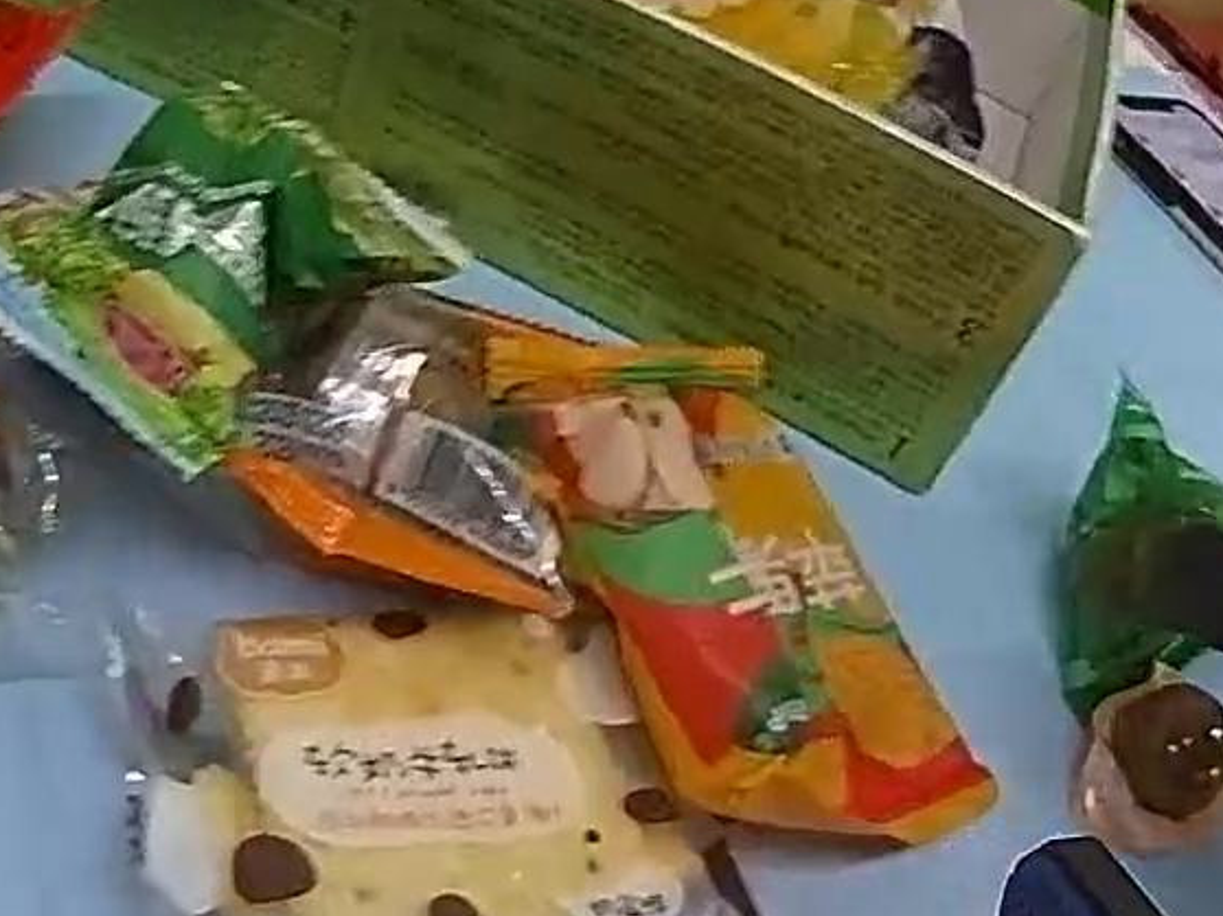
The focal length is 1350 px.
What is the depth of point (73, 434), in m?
0.227
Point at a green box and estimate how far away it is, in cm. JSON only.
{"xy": [559, 64], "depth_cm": 24.7}
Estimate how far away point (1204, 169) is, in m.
0.404
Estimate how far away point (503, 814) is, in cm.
18.2
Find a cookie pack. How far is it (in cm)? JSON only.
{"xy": [419, 792], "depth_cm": 18.0}
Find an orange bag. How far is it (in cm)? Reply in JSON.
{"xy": [748, 612], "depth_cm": 19.5}
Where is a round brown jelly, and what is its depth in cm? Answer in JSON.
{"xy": [1158, 752], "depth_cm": 22.0}
